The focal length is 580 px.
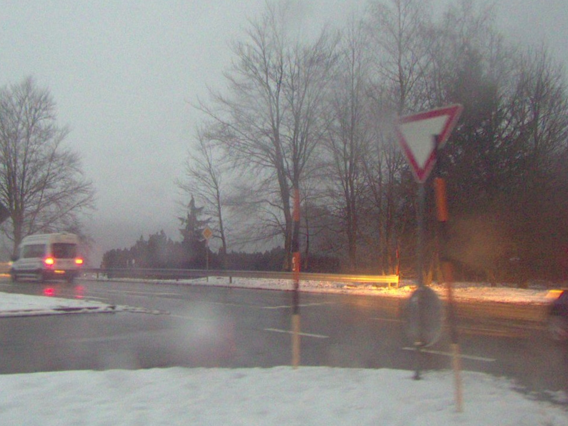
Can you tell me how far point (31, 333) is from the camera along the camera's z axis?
9.01 m

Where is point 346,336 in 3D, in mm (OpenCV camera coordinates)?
(1063, 2088, 10404)

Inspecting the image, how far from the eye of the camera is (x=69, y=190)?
43.3 meters

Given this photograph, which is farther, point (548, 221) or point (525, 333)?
point (548, 221)

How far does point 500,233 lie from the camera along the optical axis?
2991 centimetres

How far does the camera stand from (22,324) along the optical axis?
9.82 meters

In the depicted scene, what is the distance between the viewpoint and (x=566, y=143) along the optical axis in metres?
29.0

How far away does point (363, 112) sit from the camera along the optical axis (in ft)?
22.1

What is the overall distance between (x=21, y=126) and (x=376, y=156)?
1855 inches

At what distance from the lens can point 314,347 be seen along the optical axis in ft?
29.4

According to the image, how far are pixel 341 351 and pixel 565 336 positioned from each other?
4.38 m

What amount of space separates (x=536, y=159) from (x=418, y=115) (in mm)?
23813

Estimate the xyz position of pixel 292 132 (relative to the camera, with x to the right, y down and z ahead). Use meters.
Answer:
(0.39, -4.70, 36.39)

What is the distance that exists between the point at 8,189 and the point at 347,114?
144ft

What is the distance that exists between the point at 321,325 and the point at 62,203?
38182 mm

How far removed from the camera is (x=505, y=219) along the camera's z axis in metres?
31.8

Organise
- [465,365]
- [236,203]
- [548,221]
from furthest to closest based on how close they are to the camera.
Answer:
1. [236,203]
2. [548,221]
3. [465,365]

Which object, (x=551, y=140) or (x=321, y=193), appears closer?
(x=551, y=140)

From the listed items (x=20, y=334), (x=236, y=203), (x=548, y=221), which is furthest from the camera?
(x=236, y=203)

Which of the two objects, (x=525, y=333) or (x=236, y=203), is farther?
(x=236, y=203)

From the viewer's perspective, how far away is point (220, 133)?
109 feet

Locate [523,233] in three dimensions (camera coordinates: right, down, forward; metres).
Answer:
(11.57, 1.07, 31.05)

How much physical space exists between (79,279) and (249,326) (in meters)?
21.9
